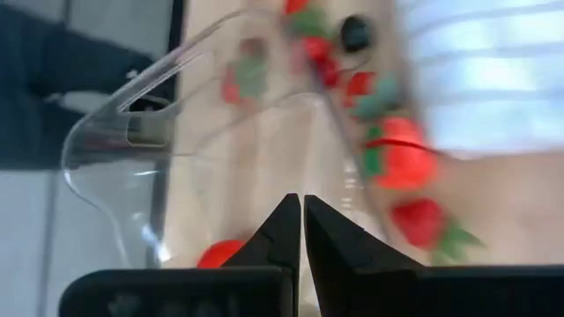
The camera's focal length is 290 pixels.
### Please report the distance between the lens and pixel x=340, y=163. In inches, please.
8.6 in.

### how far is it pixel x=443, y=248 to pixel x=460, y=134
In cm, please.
7.1 cm.

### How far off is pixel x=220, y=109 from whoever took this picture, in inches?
10.2 in.

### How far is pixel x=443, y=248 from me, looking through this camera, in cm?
17.3 cm.

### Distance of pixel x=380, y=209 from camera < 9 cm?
No.

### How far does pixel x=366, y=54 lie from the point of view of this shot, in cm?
20.8 cm.

